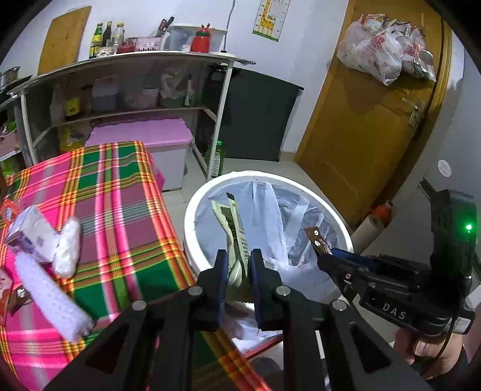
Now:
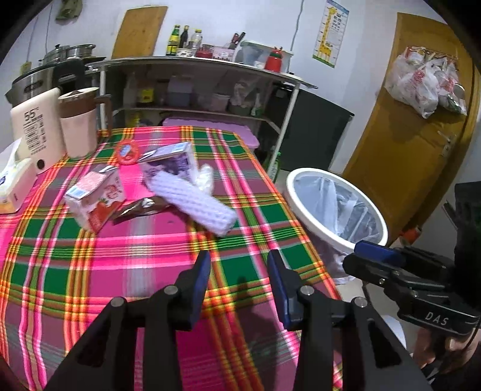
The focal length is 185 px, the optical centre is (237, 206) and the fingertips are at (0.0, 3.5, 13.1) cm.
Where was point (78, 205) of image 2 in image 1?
out of view
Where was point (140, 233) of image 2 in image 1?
[27, 328]
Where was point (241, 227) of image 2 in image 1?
[110, 315]
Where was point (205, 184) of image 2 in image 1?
[61, 258]
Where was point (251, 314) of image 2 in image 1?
out of view
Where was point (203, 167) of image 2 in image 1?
[65, 223]
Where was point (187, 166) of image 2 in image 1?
[32, 245]
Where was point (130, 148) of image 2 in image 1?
[11, 210]
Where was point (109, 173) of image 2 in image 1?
out of view
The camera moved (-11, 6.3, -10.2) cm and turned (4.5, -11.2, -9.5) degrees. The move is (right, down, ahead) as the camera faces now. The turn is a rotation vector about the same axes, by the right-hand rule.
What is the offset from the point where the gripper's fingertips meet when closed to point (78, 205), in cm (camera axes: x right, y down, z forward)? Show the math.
In image 1: out of view, so can't triangulate
Depth ≈ 13.7 cm
Right of the camera ≈ -16.3 cm
Down from the camera ≈ -0.1 cm
Offset = (right, down, depth) − fingertips = (-16.3, -0.1, 13.7) − (0.0, 3.5, 13.1) = (-16.3, -3.6, 0.6) cm
Between the fingers? no
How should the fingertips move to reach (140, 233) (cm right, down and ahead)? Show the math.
In image 1: (27, 328)
Lens distortion: too large to triangulate
Depth ≈ 18.8 cm
Right of the camera ≈ -11.0 cm
Down from the camera ≈ 3.1 cm
Offset = (right, down, depth) − fingertips = (-11.0, 3.1, 18.8) − (0.0, 3.5, 13.1) = (-11.0, -0.4, 5.7) cm
Between the fingers? no
